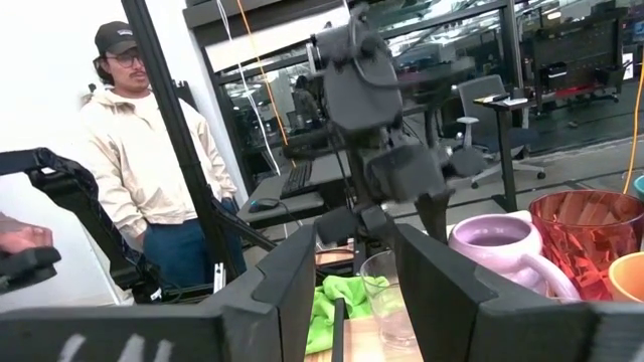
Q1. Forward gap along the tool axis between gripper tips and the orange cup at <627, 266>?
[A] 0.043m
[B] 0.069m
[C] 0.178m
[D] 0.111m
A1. D

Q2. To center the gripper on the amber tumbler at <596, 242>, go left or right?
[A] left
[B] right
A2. B

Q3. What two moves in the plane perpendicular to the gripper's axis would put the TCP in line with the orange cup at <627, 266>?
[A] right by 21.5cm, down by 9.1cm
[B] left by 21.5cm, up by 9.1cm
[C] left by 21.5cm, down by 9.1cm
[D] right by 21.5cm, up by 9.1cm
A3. A

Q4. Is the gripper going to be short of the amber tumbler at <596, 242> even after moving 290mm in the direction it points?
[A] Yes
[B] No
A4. B

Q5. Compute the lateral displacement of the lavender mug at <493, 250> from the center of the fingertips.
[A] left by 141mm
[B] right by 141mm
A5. B

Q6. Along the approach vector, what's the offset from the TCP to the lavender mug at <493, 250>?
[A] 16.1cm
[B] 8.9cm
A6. A

